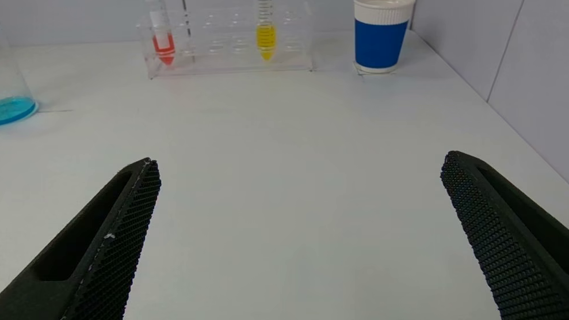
Tell me how far into the scene point column 360, row 204 sits, measured from the camera.
a. 6 in
b. 13 in
=> b.
the short red tube at column 161, row 30 further than 28 in from cam
a. No
b. Yes
=> a.
How far back from the lens is the yellow tube at column 264, row 30?
a. 20 in
b. 10 in
=> a.
distance camera point column 416, row 25
a. 46 in
b. 27 in
=> b.
